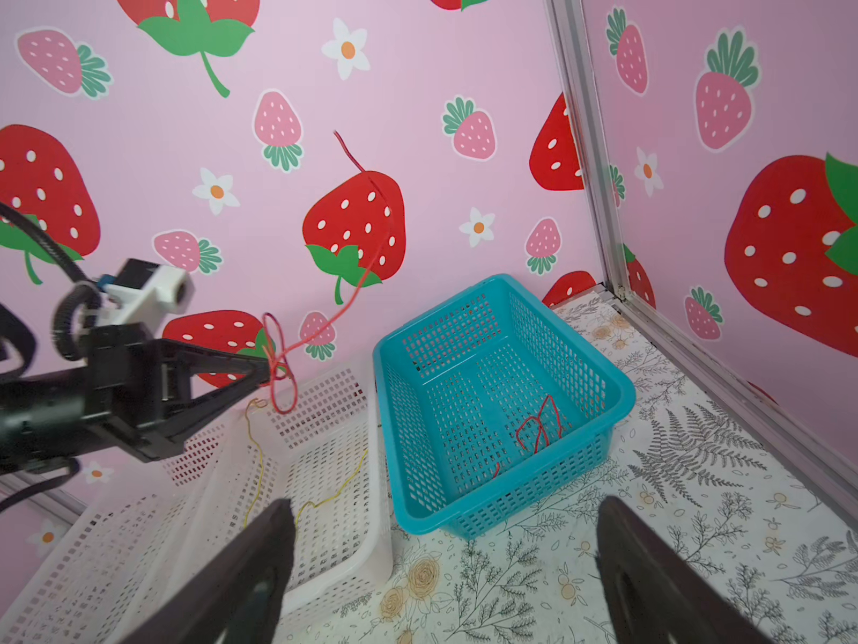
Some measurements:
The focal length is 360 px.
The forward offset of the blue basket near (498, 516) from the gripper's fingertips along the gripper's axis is 19.4 centimetres.
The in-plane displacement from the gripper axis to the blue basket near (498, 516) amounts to 6.1 centimetres to the right and 27.3 centimetres down.
